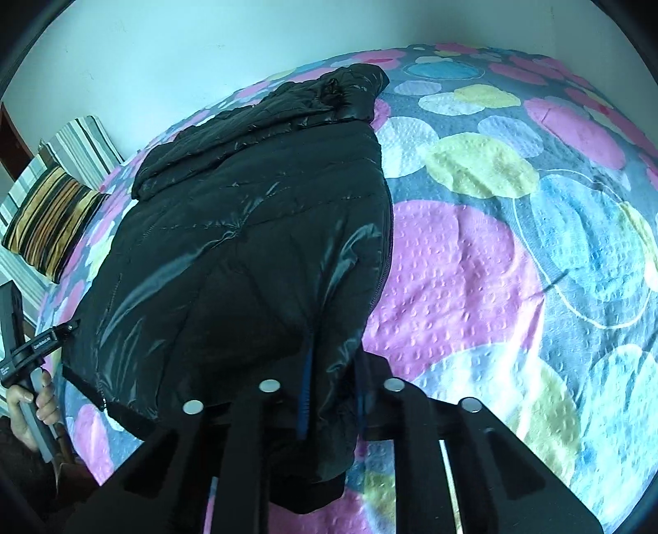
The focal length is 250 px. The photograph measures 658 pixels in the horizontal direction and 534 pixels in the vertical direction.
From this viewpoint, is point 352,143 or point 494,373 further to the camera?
point 352,143

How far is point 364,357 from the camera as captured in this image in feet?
0.306

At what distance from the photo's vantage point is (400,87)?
307 mm

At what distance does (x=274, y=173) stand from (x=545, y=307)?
21.1cm

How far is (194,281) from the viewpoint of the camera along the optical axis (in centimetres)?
15.4

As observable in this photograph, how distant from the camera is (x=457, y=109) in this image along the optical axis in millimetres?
229

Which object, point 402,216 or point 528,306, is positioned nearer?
point 528,306

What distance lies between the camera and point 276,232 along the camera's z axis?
151 mm

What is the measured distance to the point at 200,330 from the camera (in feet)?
0.428

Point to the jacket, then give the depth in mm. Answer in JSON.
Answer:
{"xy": [329, 253], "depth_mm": 129}

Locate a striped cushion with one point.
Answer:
(53, 222)

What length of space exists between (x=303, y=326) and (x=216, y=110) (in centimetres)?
76.2

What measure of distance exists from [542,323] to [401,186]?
5.43 inches

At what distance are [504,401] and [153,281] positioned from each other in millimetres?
241

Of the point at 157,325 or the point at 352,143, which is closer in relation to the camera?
the point at 157,325

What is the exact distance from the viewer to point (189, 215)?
19.5 centimetres

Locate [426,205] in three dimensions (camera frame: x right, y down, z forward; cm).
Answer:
(6.4, -4.8, 16.0)

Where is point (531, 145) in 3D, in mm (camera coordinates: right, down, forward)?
(197, -128, 166)

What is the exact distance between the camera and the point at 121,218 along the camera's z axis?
38.4 centimetres
